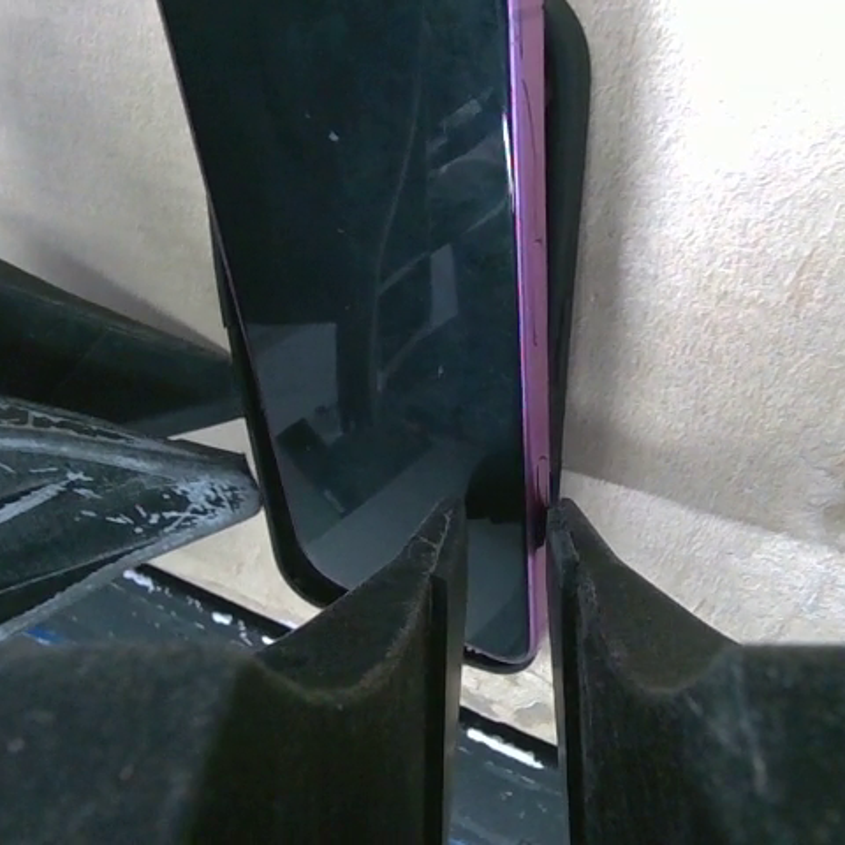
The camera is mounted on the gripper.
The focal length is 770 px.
Whether the phone is to the gripper's right.
[A] No [B] Yes
=> [A] No
Tell me the along-axis distance from the gripper's tips to the phone.
[A] 0.049m [B] 0.015m [C] 0.033m [D] 0.023m
=> [C] 0.033m
